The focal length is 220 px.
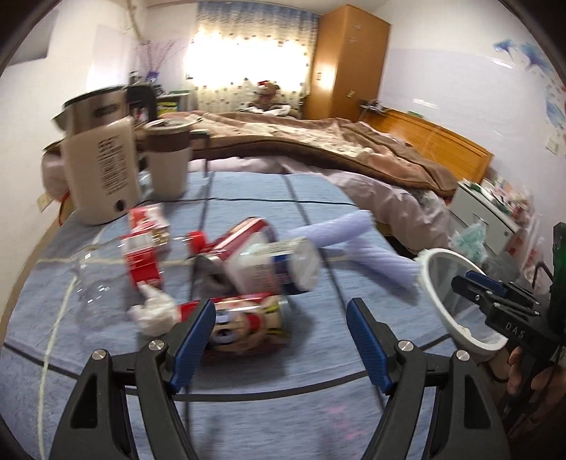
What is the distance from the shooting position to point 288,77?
2.136 metres

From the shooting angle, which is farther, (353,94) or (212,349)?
(353,94)

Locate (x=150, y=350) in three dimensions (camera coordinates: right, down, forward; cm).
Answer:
(-5.0, 4.2, 6.6)

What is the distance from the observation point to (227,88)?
210.5 cm

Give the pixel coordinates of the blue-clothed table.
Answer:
(318, 407)

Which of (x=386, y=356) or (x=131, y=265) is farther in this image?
(x=131, y=265)

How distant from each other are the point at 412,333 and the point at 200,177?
0.468 m

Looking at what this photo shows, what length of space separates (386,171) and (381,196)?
0.868ft

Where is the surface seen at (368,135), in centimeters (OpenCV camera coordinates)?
(70.8, -85.9, 148.0)

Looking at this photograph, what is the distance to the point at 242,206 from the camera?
0.363m

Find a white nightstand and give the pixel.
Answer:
(488, 209)

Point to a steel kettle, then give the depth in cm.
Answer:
[103,170], 23.6 cm

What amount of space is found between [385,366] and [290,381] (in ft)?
0.397

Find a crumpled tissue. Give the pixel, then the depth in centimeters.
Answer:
(156, 311), 15.2 centimeters

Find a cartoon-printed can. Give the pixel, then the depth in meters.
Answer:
(248, 329), 0.148 meters

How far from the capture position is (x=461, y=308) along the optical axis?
0.357 metres

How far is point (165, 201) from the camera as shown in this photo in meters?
0.347

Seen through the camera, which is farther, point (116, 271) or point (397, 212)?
point (397, 212)

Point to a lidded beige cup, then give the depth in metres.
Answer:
(166, 166), 0.315 metres

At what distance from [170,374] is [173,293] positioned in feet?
0.542

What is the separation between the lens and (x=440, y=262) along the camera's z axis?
1.189ft

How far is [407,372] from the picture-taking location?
57mm

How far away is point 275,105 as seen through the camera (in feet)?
7.232
